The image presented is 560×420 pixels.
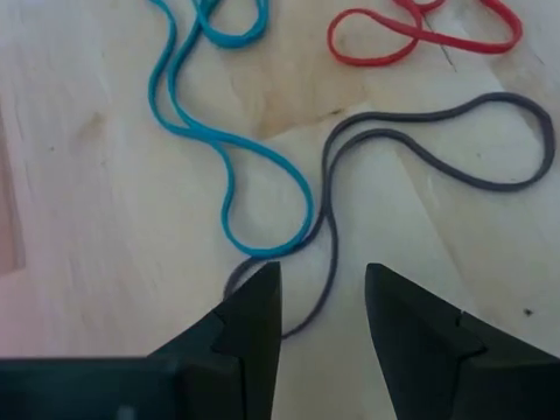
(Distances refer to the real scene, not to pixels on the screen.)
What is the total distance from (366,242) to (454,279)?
0.029 metres

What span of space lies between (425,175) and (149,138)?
9.8 centimetres

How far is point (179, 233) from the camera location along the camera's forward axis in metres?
0.127

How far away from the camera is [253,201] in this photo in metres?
0.128

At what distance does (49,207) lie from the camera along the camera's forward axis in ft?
0.442

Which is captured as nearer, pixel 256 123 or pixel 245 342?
pixel 245 342

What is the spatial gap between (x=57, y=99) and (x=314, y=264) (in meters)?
0.117

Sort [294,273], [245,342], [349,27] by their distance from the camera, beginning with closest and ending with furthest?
1. [245,342]
2. [294,273]
3. [349,27]

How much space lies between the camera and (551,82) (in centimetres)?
13.1

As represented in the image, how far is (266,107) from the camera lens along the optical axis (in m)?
0.138

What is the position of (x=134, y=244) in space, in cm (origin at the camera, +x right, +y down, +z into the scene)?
(-4.9, 1.2, 12.8)

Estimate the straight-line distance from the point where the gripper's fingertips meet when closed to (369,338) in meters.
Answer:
0.023

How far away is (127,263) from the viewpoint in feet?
0.413

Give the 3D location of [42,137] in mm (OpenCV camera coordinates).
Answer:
(-89, -27, 143)

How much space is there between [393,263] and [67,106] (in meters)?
0.133

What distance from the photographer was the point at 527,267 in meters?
0.113

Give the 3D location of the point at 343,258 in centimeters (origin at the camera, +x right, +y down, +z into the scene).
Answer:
(2.0, 1.5, 12.0)

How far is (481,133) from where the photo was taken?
0.418 feet

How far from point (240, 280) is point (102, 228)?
5.2cm

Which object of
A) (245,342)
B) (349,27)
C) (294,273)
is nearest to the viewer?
(245,342)

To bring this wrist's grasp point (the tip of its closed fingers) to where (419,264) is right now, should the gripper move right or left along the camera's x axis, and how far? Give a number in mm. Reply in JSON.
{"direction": "right", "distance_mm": 30}

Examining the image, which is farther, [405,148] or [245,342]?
[405,148]

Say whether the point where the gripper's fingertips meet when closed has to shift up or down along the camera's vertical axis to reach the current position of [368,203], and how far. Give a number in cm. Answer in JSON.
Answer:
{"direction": "up", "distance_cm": 2.2}

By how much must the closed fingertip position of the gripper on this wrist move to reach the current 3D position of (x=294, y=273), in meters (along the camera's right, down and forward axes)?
(-0.009, 0.000, 0.011)

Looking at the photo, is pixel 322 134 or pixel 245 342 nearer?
pixel 245 342

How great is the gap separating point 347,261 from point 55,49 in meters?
0.144

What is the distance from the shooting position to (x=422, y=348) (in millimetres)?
69
